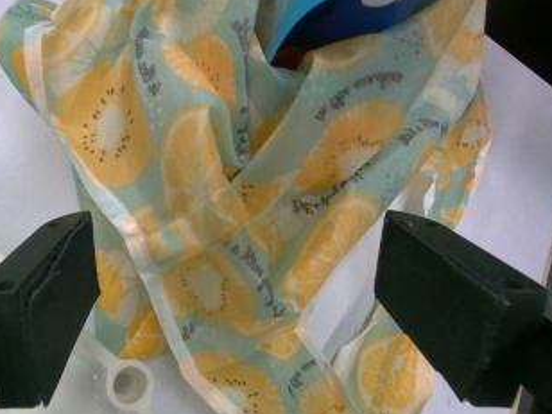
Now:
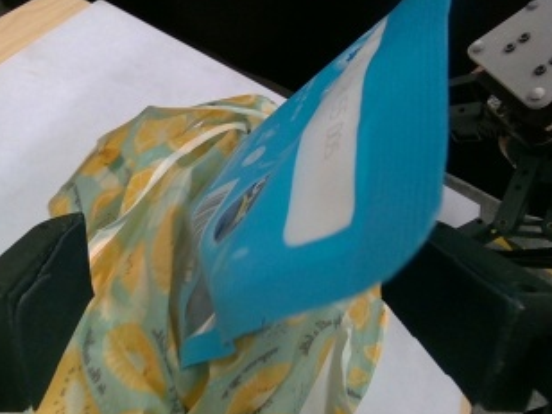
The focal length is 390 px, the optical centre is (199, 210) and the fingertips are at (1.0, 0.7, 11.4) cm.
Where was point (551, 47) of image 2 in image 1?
out of view
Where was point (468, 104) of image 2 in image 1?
out of view
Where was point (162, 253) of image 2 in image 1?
out of view
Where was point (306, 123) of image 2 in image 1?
out of view
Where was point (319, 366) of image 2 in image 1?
[419, 165]
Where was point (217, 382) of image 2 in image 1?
[321, 79]
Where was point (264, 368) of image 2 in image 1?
[377, 99]
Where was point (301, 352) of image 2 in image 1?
[401, 140]
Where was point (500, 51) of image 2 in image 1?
out of view
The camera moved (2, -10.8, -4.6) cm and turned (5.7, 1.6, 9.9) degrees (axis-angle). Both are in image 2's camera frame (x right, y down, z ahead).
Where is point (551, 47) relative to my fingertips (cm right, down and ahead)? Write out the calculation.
Same point in image 1: out of view, so can't triangulate
Depth ≈ 19.5 cm
Right of the camera = (x − centre x) × depth / focal length = (551 − 199) × 19.5 / 390 = 17.6 cm
Down from the camera = (y − centre y) × depth / focal length = (47 − 210) × 19.5 / 390 = -8.2 cm
From the fingertips = (right, down, depth) − fingertips = (17.6, -8.2, 19.5) − (1.0, 0.7, 11.4) = (16.6, -8.9, 8.1) cm
Between the fingers? no
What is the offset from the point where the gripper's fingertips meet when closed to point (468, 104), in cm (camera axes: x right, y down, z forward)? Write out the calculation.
Same point in image 1: out of view, so can't triangulate
Depth ≈ 26.7 cm
Right of the camera ≈ 18.6 cm
Down from the camera ≈ -7.3 cm
From the fingertips = (right, down, depth) − fingertips = (18.6, -7.3, 26.7) − (1.0, 0.7, 11.4) = (17.6, -8.0, 15.3) cm
Between the fingers? no
